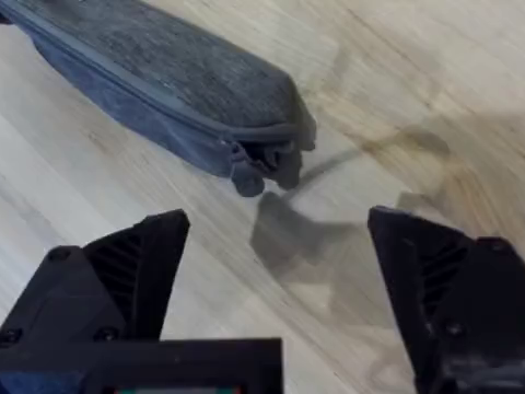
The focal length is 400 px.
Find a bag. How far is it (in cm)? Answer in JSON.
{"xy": [189, 91], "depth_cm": 22.2}
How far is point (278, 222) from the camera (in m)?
0.295
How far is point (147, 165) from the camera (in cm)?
32.6
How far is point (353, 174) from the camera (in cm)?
27.3
